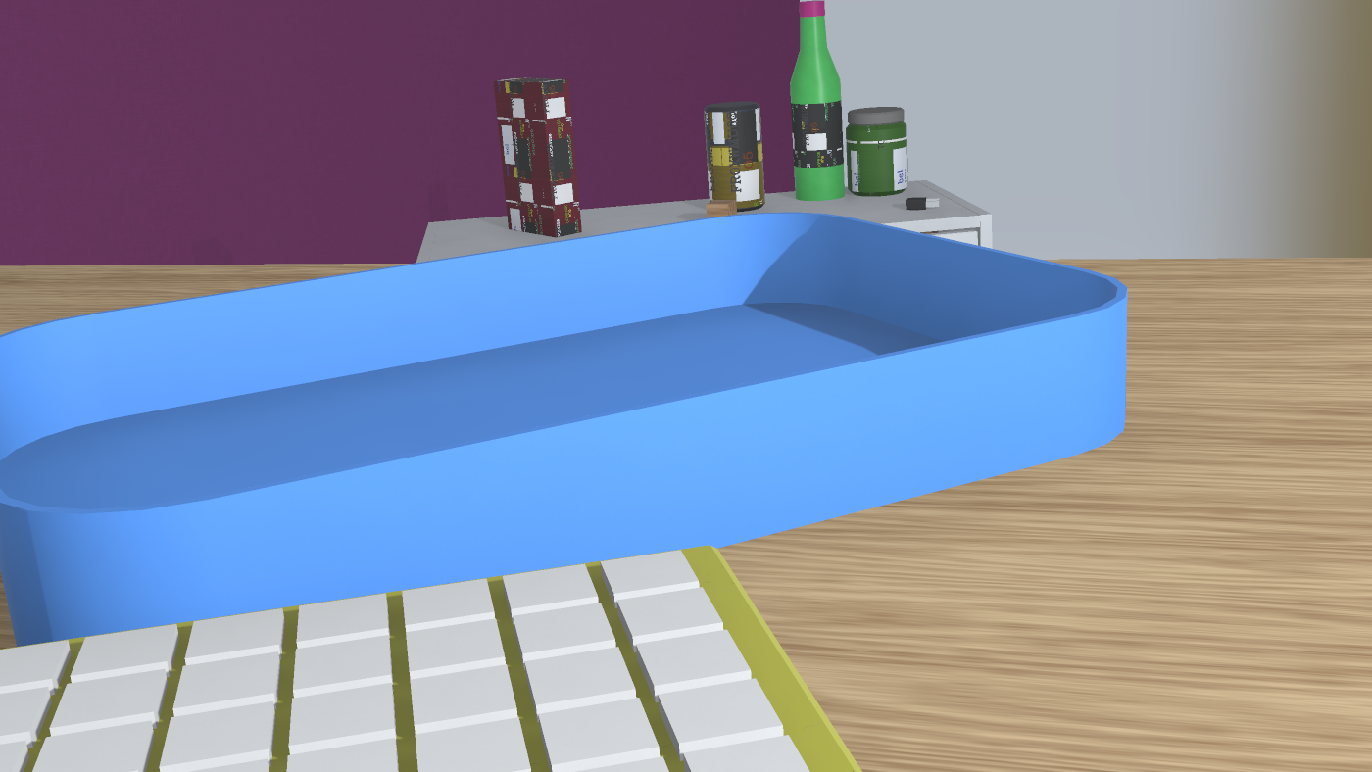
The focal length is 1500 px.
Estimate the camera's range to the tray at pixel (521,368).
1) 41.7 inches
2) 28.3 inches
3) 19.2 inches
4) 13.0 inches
3) 19.2 inches
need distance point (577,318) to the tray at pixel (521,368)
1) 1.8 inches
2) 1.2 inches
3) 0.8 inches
1) 1.8 inches
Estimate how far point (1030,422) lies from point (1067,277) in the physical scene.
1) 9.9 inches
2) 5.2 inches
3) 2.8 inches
3) 2.8 inches
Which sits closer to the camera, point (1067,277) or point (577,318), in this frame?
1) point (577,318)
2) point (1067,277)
2) point (1067,277)
